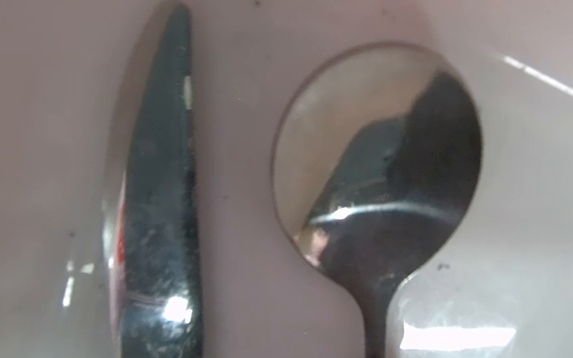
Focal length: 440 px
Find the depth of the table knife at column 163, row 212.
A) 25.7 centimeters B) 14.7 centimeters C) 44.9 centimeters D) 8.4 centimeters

D)

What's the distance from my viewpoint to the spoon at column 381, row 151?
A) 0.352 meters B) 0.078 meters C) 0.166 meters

B)

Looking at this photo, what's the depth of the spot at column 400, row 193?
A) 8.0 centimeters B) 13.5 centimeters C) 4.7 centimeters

A)

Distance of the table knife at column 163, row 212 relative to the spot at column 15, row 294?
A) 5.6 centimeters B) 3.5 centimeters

B)

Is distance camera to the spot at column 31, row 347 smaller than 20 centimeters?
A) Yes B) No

A)

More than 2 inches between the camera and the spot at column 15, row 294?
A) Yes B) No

A)

